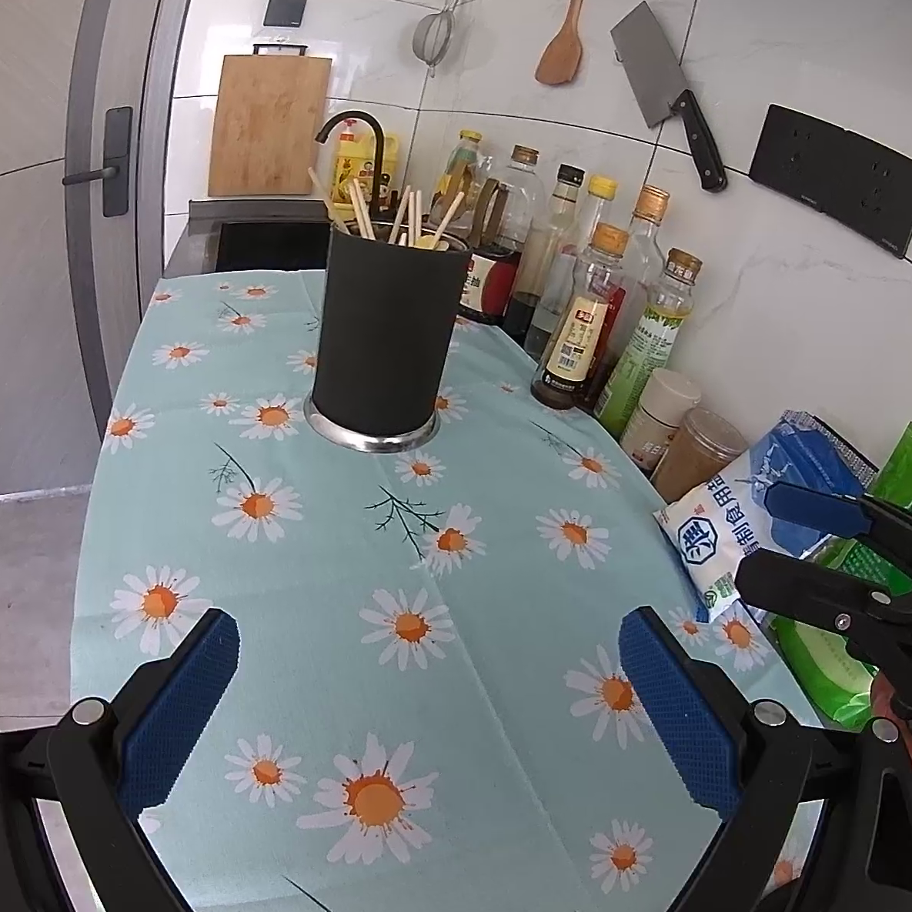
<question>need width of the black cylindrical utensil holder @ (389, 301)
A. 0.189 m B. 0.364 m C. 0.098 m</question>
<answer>C</answer>
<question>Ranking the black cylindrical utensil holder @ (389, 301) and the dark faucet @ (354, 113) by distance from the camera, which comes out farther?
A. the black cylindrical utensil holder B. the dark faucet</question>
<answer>B</answer>
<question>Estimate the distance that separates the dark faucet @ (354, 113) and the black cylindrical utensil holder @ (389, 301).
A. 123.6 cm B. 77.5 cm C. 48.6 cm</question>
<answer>B</answer>
